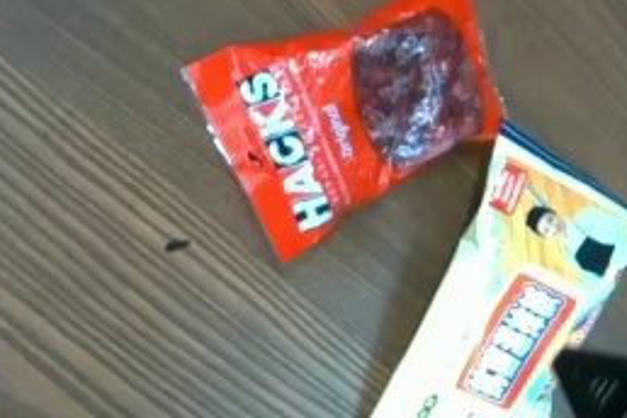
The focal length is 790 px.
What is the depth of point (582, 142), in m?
0.526
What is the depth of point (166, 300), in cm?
41.1
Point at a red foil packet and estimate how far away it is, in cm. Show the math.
Position in the image: (339, 105)
Endpoints: (231, 166), (479, 42)
Apparent span = √((479 - 231)² + (166 - 42)²) = 277 px
Real span ≈ 15.2 cm
Distance = focal length × real span / apparent span = 790 × 15.2 / 277 = 43.4 cm
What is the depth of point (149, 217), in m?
0.404
